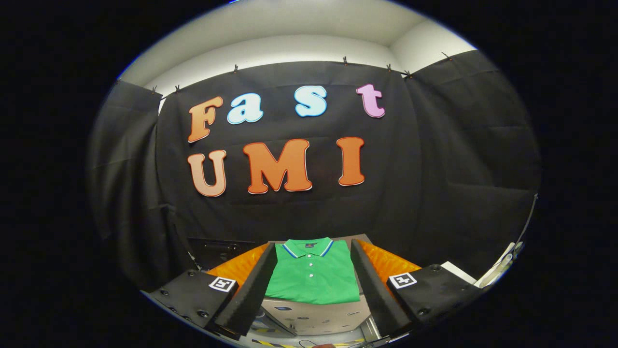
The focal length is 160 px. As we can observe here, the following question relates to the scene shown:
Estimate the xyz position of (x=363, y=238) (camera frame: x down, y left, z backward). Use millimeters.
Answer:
(259, -196, -557)

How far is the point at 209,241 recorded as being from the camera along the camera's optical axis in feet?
1.80

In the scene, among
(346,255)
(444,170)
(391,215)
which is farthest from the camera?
(391,215)

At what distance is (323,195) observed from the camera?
3.100 ft

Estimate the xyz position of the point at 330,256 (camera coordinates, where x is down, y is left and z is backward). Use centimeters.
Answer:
(27.2, -5.3, -44.1)

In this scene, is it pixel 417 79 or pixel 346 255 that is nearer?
pixel 346 255

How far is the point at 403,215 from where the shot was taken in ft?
3.42

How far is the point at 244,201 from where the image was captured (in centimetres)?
89.1

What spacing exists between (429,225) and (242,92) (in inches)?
69.99

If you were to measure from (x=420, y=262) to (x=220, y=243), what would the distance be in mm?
1468

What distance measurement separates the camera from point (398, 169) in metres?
1.00

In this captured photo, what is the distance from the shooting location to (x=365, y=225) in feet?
3.36

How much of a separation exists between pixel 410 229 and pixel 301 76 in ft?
5.21

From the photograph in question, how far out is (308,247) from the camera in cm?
51.9

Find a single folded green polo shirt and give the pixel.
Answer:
(313, 277)

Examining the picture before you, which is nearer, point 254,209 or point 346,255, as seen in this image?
point 346,255

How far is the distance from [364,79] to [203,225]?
1755 mm

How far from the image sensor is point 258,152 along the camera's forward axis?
87.9 cm
